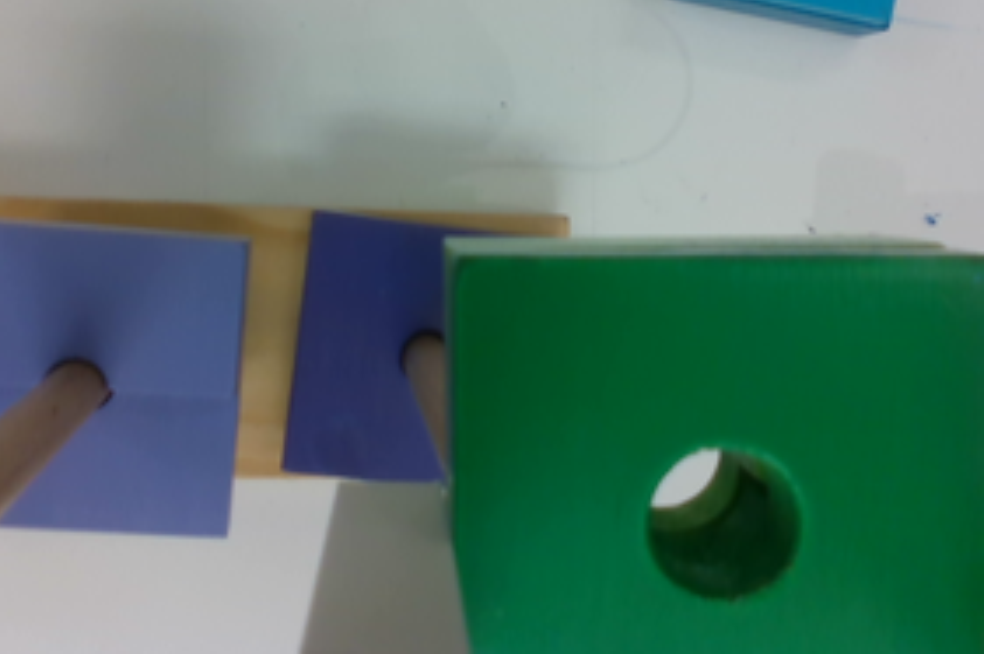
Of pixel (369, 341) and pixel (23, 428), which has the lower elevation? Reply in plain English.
Pixel (369, 341) is lower.
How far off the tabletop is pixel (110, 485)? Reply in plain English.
It's 8.2 cm up.
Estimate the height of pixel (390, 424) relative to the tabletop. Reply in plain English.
It's 3.4 cm up.
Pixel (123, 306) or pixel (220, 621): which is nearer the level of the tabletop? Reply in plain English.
It's pixel (220, 621).
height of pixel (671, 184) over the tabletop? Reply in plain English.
Its height is 0.0 cm.
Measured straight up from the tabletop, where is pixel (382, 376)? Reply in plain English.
It's 3.5 cm up.
